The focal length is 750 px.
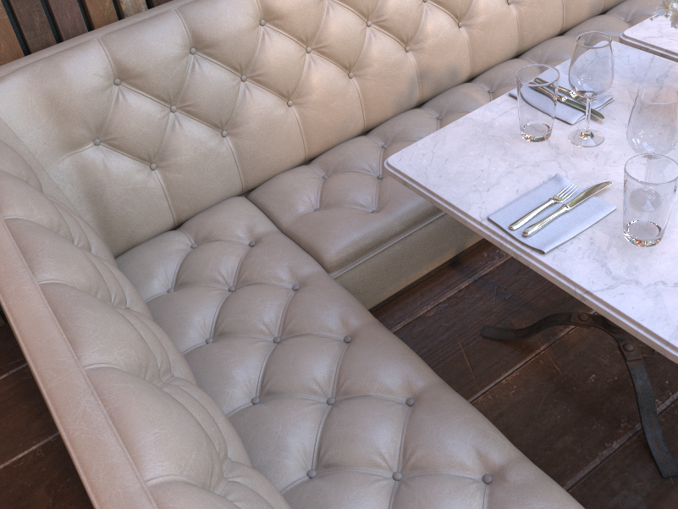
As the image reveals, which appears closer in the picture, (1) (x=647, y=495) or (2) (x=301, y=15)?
(1) (x=647, y=495)

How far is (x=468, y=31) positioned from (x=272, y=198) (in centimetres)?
96

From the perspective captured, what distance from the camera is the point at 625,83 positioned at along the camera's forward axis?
1.83 meters

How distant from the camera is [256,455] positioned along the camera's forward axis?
162 cm

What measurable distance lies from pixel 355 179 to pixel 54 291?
1190 mm

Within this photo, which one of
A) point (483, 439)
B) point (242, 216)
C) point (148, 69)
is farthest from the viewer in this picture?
point (242, 216)

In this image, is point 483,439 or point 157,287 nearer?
point 483,439

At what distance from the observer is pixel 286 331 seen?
1889mm

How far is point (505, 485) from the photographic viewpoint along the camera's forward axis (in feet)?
4.92

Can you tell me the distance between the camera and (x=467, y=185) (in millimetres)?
1607

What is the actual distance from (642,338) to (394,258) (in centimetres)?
98

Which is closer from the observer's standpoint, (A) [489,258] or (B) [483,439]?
(B) [483,439]

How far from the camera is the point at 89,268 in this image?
1.40 m

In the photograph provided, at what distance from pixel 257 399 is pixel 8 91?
1.02m

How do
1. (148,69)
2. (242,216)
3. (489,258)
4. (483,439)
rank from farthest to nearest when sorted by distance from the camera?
(489,258) → (242,216) → (148,69) → (483,439)

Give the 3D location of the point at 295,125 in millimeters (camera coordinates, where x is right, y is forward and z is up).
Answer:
(-137, 2348, 408)

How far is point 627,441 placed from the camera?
188 cm

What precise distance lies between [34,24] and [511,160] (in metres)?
1.36

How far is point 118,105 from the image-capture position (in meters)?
2.05

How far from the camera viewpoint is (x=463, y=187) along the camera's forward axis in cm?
160

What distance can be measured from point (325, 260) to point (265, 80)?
606mm

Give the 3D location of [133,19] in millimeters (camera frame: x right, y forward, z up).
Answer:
(-587, 2073, 669)

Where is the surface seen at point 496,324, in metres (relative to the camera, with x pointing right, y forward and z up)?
(0.45, 2.20, -0.20)
